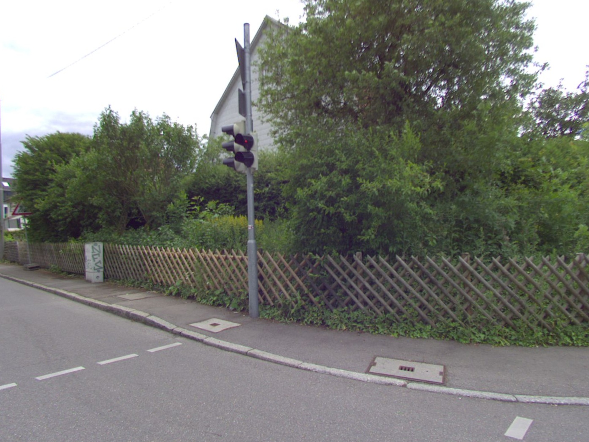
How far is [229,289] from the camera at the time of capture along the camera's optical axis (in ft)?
25.8

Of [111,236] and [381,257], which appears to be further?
[111,236]

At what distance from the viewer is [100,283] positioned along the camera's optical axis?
1157 centimetres

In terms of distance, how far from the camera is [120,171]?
13.9 m

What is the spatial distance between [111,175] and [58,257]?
421 cm

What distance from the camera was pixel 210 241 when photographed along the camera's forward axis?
9.78 meters

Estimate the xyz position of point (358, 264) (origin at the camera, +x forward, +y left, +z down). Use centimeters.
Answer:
(683, -102, 69)

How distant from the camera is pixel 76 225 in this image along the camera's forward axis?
51.8 feet

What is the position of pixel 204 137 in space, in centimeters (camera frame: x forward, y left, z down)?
(1475, 320, -285)

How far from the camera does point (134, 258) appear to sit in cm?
1046

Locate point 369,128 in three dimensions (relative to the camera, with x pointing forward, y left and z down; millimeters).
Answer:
(6963, -1214, -1458)

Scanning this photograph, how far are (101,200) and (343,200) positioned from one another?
28.4 feet

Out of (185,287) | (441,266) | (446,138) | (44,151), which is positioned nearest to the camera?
(441,266)

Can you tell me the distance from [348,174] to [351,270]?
1.52 m

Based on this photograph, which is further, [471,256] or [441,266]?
[471,256]

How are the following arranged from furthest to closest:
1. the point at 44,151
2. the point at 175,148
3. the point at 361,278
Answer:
the point at 44,151, the point at 175,148, the point at 361,278

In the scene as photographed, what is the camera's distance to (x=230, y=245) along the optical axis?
30.7 ft

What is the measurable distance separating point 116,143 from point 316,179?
7.47 meters

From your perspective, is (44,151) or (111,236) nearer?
(111,236)

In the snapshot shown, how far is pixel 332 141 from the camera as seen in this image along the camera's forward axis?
7.21 metres

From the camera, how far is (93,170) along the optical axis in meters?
12.3

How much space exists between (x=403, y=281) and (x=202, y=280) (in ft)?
13.5

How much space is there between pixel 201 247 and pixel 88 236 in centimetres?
628
